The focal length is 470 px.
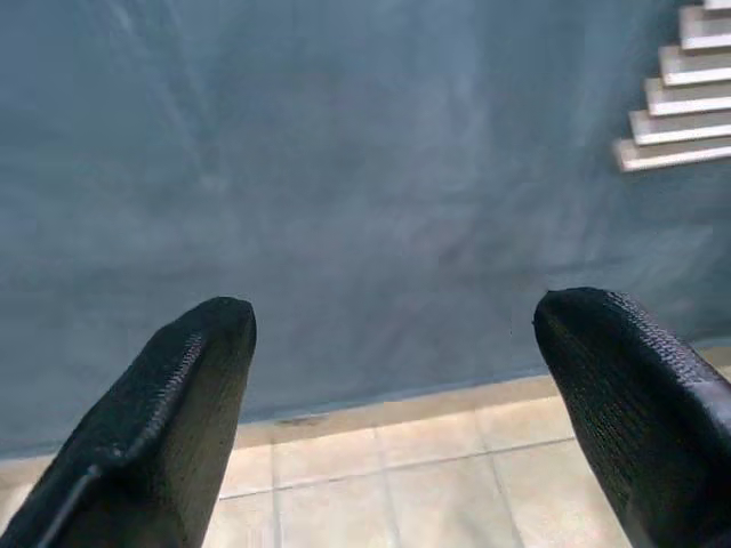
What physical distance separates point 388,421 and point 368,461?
0.251ft

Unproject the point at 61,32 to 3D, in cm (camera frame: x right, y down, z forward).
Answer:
(-20.3, -16.0, 30.2)

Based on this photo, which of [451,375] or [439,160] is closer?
[439,160]

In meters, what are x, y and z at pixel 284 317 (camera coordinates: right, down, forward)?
(-0.102, 0.054, 0.564)

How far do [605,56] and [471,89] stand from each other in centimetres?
11.0

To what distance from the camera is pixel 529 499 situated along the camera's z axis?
76.1cm

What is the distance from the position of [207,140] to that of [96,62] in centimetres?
9.0

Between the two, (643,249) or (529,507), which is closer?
(643,249)

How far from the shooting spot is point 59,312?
501 millimetres

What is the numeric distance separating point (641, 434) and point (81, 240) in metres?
0.48

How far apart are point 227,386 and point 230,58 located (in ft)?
1.02

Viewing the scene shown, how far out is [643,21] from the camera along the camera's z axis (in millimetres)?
346

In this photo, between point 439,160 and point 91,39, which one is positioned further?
point 439,160

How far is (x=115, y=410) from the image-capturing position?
0.06 meters

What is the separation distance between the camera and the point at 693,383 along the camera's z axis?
0.06 metres

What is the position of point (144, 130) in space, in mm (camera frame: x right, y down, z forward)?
(-176, -113, 361)

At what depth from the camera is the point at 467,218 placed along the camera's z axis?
1.584 feet

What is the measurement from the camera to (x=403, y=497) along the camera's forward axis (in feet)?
2.54

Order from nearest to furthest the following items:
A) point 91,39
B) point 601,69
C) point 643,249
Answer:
point 91,39 < point 601,69 < point 643,249

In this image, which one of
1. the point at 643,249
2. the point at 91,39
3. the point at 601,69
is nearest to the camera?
the point at 91,39

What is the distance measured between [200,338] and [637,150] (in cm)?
47.7

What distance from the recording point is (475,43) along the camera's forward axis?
0.35 metres

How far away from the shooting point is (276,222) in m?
0.45
